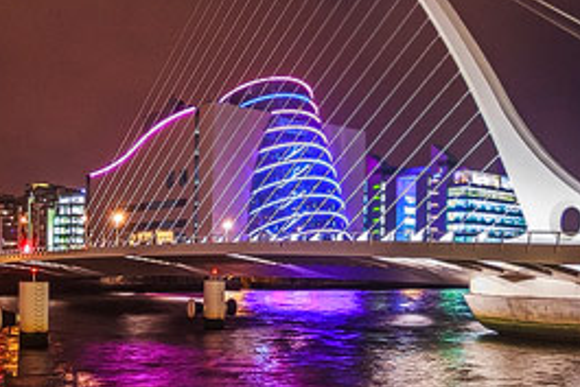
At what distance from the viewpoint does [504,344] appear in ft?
93.2

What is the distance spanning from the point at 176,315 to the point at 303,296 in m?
31.0

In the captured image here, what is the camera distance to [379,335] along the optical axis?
32940 mm

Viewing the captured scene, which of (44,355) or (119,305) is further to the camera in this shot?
(119,305)

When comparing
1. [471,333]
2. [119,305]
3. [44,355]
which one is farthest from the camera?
[119,305]

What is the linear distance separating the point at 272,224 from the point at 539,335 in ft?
152

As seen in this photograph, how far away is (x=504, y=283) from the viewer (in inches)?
1200

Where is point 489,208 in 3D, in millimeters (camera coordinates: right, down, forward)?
(19688, 1653, 78363)

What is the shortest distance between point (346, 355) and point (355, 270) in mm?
22893

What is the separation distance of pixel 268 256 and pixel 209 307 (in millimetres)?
3671

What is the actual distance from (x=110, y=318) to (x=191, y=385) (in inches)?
1012

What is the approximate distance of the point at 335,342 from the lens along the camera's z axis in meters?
29.9

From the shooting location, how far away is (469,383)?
18.6 meters

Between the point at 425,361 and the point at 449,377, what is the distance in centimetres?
358

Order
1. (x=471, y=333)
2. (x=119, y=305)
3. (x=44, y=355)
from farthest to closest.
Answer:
(x=119, y=305)
(x=471, y=333)
(x=44, y=355)

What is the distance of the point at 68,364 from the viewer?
22.3 metres

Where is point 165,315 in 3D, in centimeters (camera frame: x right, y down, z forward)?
(-704, 701, 4485)

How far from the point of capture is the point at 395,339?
31.0 meters

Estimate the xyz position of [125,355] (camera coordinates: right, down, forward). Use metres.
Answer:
(-5.15, 5.14, 24.88)

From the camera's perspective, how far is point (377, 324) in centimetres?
3950

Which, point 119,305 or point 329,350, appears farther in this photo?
point 119,305

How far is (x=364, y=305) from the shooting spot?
60432mm
